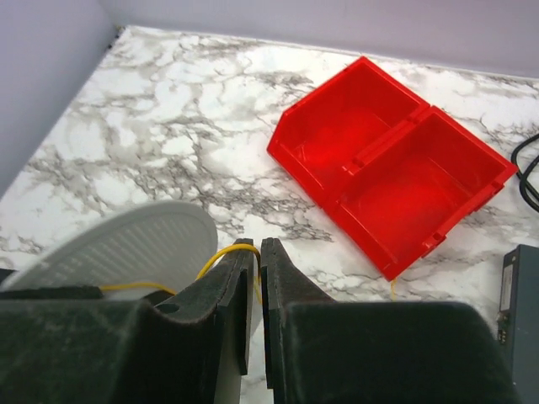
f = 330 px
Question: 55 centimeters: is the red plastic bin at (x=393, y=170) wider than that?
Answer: Nope

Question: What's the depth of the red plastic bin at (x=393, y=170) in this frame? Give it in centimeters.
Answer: 45.5 centimeters

